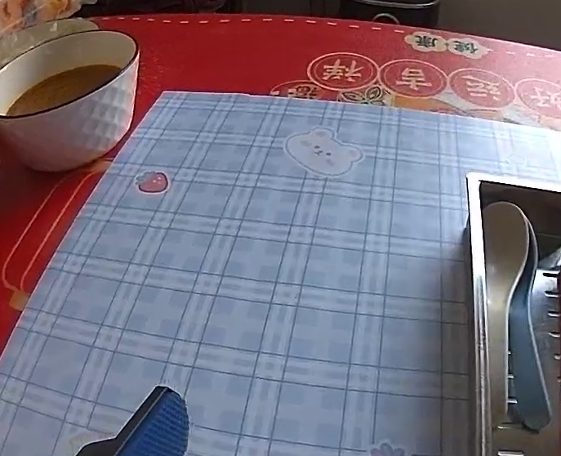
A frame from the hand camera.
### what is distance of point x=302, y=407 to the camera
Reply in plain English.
I'd say 25.0 cm.

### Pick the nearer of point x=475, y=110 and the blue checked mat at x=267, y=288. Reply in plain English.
The blue checked mat at x=267, y=288 is closer to the camera.

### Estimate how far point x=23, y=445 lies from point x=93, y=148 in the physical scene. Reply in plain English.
I get 23.9 cm.

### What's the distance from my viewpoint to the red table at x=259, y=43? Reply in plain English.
55.4 cm or so.

